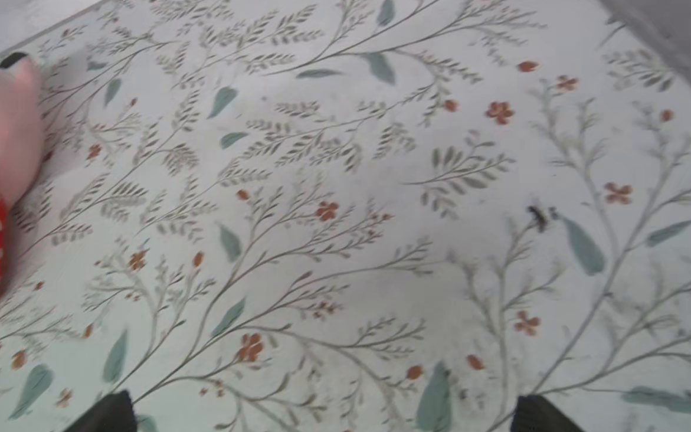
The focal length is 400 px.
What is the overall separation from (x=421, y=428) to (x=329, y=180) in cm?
14.4

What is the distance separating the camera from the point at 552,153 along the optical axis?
0.243 metres

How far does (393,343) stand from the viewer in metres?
0.221

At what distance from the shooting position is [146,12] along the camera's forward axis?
1.254ft

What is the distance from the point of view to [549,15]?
0.282 meters

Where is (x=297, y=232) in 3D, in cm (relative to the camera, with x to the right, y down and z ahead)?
(-3.2, 0.9, 25.7)

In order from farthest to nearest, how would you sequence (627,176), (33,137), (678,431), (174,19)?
(174,19) > (33,137) > (627,176) > (678,431)

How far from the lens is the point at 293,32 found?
1.076 feet

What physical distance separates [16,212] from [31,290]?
74 mm

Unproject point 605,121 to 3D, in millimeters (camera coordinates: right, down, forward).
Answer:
(157, -54, 244)

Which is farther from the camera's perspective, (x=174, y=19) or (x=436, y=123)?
(x=174, y=19)

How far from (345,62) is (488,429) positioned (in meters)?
0.242

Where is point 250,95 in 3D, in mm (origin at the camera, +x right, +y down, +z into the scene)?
(-77, -91, 311)

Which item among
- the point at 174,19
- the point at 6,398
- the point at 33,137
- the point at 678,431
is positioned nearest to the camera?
the point at 678,431

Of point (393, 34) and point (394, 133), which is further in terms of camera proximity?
point (393, 34)

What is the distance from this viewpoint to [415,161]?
0.852ft

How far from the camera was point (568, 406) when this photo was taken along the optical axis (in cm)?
19.6

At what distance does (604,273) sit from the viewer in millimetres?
214

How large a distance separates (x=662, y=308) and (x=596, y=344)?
36 millimetres

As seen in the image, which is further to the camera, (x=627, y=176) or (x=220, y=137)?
(x=220, y=137)

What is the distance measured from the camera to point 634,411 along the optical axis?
191 mm

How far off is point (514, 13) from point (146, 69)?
12.31 inches

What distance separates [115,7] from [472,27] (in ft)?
1.187
